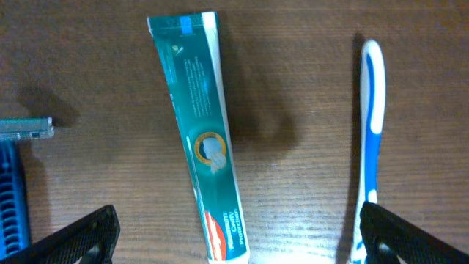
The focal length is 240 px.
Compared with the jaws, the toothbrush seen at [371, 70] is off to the right.
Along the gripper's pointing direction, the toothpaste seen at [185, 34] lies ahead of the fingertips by 5.7 centimeters.
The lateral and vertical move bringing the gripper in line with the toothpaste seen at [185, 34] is 2.4 centimeters to the left and 6.6 centimeters up.
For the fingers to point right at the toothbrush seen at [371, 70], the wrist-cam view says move up.
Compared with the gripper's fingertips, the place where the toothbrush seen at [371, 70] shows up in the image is higher.
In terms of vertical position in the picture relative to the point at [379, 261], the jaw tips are further up.
